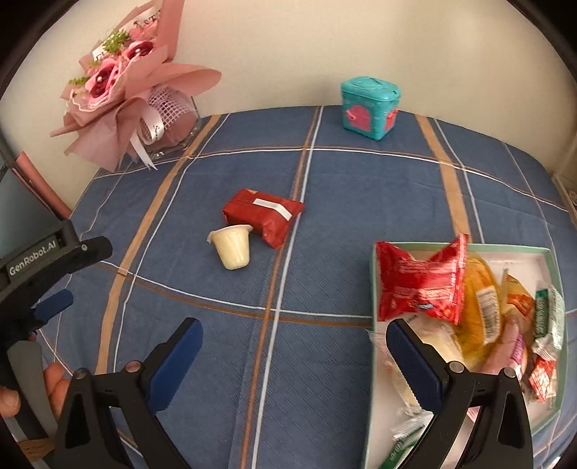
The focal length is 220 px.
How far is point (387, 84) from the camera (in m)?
0.239
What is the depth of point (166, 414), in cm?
15.8
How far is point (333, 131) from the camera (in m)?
0.313
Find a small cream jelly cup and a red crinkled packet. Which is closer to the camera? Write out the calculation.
Small cream jelly cup: at (233, 247), depth ≈ 20.7 cm
Red crinkled packet: at (418, 285), depth ≈ 13.8 cm
Depths: 13.8 < 20.7
Closer: red crinkled packet
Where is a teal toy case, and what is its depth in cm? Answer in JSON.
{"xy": [370, 108], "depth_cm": 25.2}
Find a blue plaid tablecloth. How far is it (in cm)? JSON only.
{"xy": [224, 361], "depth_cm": 18.4}
